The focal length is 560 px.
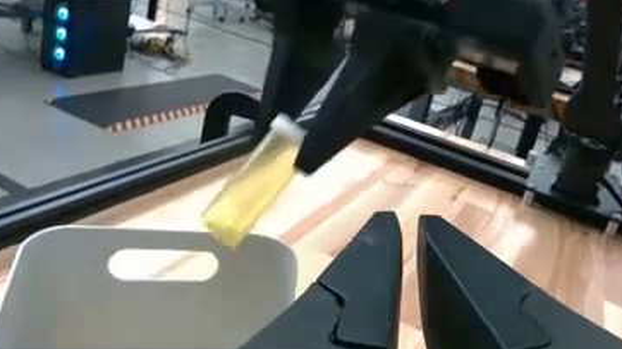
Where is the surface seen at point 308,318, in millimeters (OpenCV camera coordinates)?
(0, 17, 68)

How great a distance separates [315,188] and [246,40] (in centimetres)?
478.7

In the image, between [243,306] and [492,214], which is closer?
[243,306]

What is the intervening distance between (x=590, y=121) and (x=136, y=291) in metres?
0.552

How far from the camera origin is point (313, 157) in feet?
0.828

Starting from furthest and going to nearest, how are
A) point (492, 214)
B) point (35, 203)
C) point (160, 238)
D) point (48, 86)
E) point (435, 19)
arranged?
1. point (48, 86)
2. point (492, 214)
3. point (35, 203)
4. point (160, 238)
5. point (435, 19)

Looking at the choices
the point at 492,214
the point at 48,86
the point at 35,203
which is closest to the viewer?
the point at 35,203

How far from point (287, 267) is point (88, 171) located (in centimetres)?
236.7

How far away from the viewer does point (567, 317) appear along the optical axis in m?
0.065

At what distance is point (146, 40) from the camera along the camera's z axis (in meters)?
4.285

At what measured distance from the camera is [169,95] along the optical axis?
3.589 metres

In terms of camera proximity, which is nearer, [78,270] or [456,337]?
[456,337]

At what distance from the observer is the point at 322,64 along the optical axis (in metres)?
0.281

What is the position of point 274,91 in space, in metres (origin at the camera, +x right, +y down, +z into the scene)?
(-0.017, -0.040, 0.271)

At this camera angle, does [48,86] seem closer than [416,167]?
No

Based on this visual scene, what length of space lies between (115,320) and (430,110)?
1.670 meters

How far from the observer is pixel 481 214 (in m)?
0.639

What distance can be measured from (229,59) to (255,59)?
265 mm

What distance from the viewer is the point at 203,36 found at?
5.069 meters

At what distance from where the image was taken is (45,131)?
277.4cm

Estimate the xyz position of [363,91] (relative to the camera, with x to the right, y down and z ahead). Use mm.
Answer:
(24, -37, 248)

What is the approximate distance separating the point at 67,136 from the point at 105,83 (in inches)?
35.10

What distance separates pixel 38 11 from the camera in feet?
12.696
